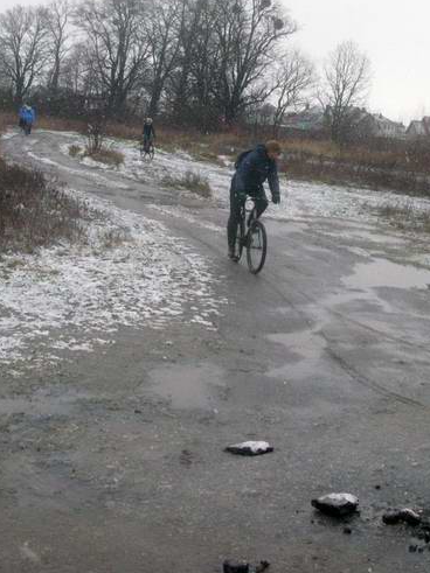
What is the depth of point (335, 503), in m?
3.908
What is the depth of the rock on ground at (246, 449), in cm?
469.1
